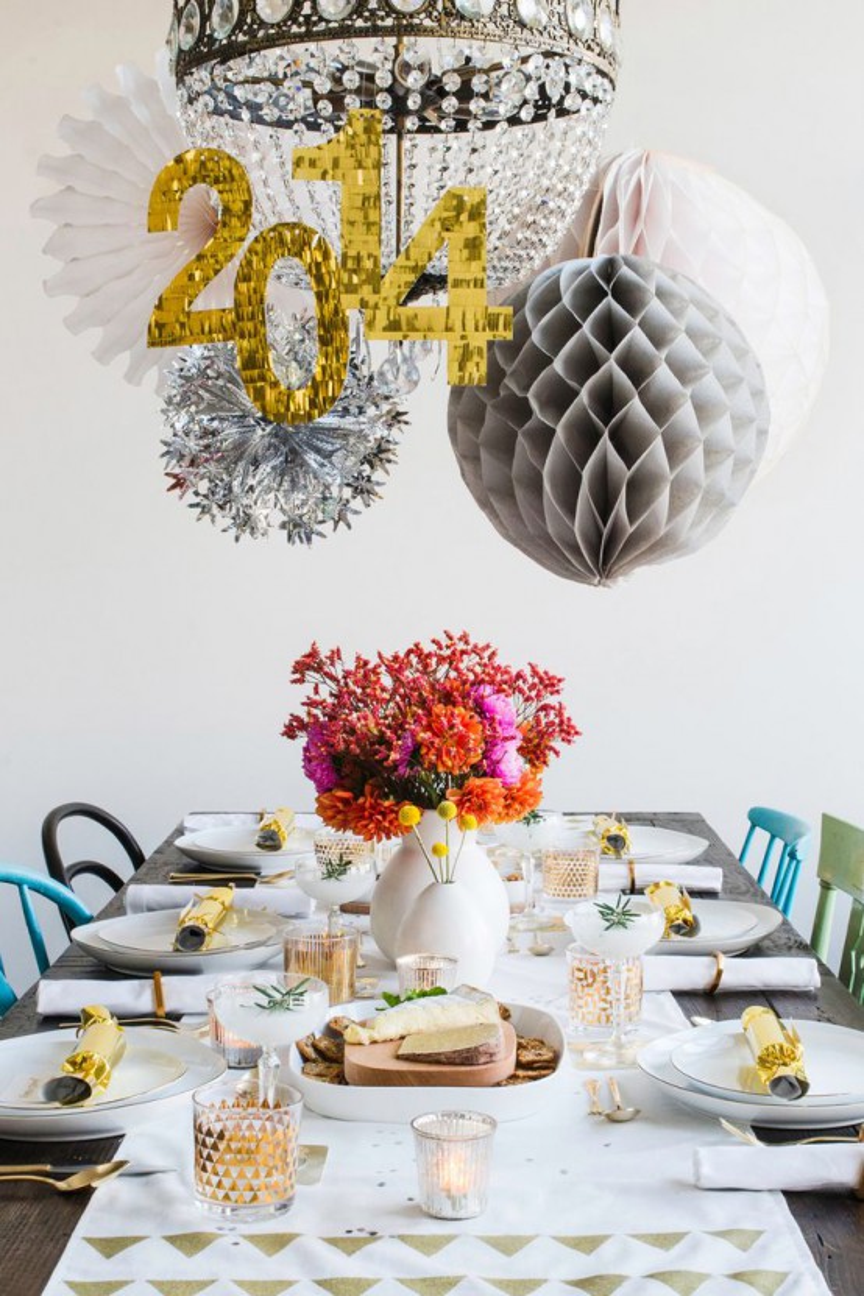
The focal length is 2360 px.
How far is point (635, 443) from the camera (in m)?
2.124
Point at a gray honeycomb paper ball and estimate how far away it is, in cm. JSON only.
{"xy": [613, 418], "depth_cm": 212.3}
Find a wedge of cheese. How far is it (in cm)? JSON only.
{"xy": [423, 1019], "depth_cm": 262.1}
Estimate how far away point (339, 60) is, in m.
1.935
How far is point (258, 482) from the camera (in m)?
2.537
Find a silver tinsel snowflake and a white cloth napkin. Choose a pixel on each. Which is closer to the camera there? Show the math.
Silver tinsel snowflake: pixel (275, 453), depth ≈ 252.9 cm
White cloth napkin: pixel (123, 995), depth ≈ 292.2 cm
Compare the depths: 252.9 < 292.2
Closer: silver tinsel snowflake
